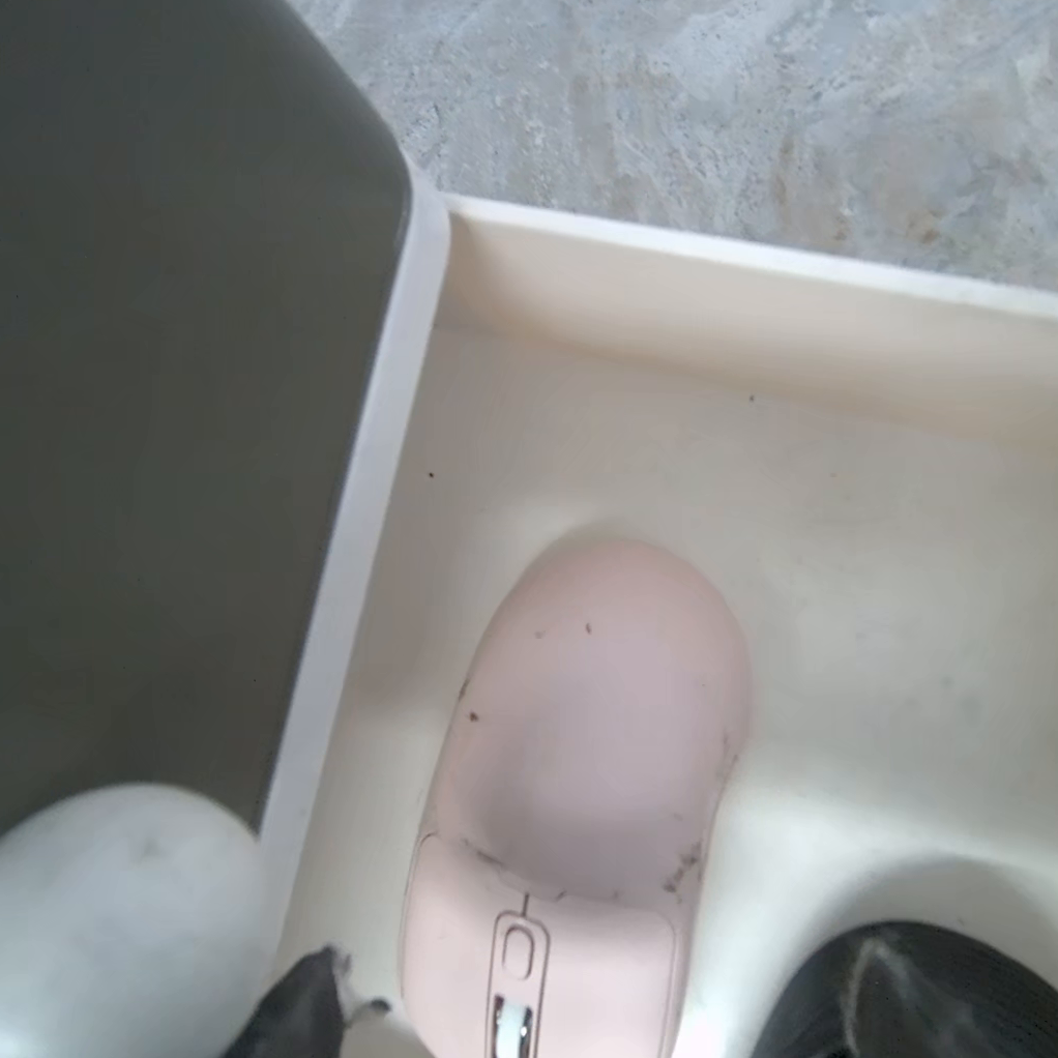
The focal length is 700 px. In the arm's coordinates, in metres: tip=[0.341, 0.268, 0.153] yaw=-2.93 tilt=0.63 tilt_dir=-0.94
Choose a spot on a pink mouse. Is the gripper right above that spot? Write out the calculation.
Pink mouse: at (495, 1000)
Spot straight below the gripper: (698, 877)
Error right in the image ≈ -0.037 m
Error up in the image ≈ -0.020 m
Image right, in the arm's axes = (cos(yaw), sin(yaw)) = (cos(-2.93), sin(-2.93)) = (-0.978, -0.210)
Image up, in the arm's axes = (-sin(yaw), cos(yaw)) = (0.210, -0.978)
Move = error right · image right + error up · image up = -0.037 · (-0.978, -0.210) + (-0.020) · (0.210, -0.978) = (0.032, 0.027) m
New position = tip + move = (0.341, 0.268) + (0.032, 0.027) = (0.373, 0.295) m
Length of the move = √(0.032² + 0.027²) = 0.042 m
Lined up (within 0.02 m)? 0.042 ≥ 0.02, so no
